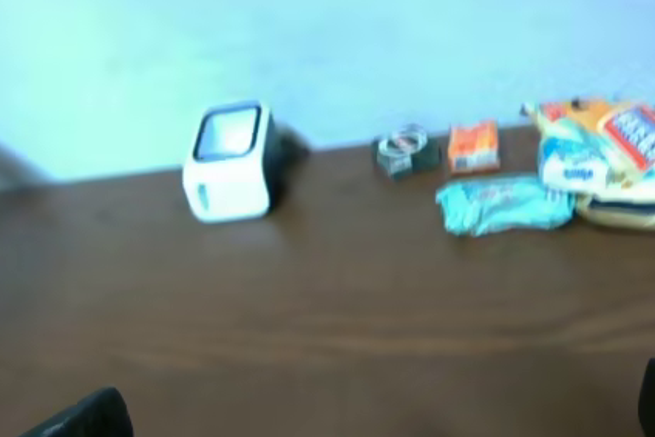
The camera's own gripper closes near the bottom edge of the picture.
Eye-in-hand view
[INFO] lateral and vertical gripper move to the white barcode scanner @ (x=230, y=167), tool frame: left 141 millimetres / down 74 millimetres
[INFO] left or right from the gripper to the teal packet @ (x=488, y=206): right
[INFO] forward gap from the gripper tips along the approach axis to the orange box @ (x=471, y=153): 410 millimetres
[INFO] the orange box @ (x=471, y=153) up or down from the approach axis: down
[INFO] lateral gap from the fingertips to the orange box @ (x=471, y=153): right 98 millimetres
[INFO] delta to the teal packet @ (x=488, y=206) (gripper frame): right 97 millimetres / down 80 millimetres / forward 319 millimetres
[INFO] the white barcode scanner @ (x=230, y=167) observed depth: 500 millimetres
